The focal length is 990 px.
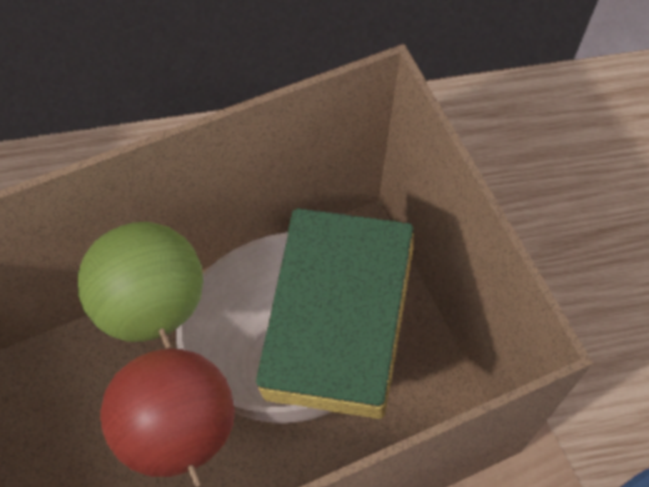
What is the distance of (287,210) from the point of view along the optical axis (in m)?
0.644

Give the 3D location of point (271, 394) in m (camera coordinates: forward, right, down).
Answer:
(0.491, -0.026, 0.075)

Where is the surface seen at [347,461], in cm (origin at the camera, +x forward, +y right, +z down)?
(60.9, 1.4, 13.4)

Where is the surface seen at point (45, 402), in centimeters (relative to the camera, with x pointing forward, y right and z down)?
(62.2, -17.4, 9.9)

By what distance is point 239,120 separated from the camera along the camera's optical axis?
52.9cm

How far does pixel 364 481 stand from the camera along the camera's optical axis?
18.39 inches

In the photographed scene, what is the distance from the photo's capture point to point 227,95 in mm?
1047

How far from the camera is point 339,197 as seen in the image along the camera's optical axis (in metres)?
0.660

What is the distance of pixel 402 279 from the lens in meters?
0.498

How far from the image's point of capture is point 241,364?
0.578 m

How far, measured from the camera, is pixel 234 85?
1034 millimetres

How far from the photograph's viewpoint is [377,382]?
18.73 inches
